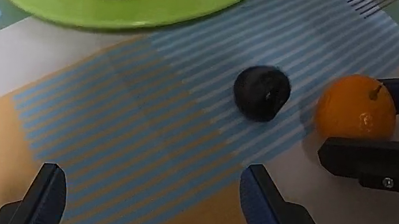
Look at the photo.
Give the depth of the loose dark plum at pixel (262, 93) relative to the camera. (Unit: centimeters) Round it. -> Close to 16 centimeters.
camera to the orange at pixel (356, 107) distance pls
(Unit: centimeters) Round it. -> Depth: 13 centimeters.
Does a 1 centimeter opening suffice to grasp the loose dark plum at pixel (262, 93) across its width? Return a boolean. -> false
